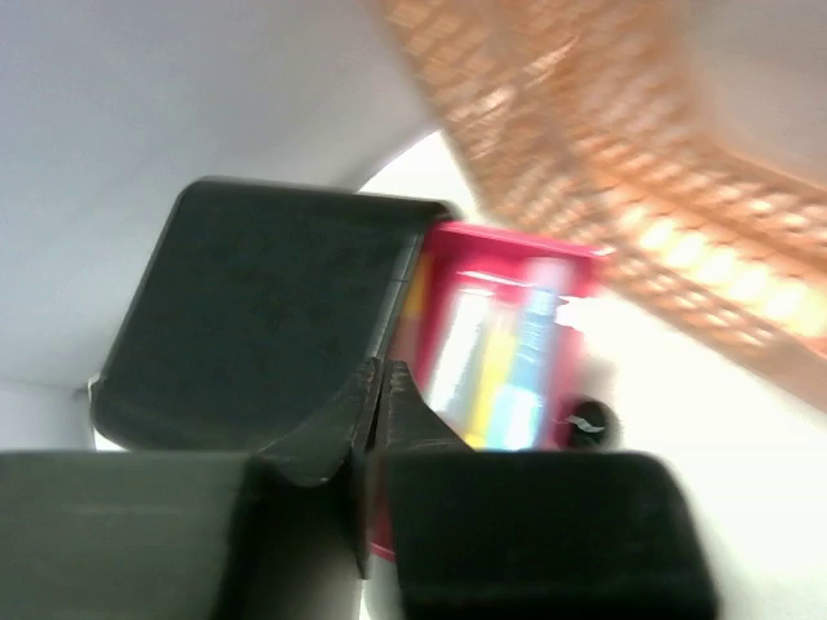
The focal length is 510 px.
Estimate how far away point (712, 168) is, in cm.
32.3
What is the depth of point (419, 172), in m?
0.498
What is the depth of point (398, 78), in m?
0.453
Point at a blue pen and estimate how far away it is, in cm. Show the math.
Position in the image: (526, 388)
Edges: (514, 352), (553, 361)
Size in the image = √((553 - 514)² + (361 - 352)²) = 40 px
True size ≈ 1.8 cm
Depth = focal length × true size / size in the image = 510 × 1.8 / 40 = 22.9 cm
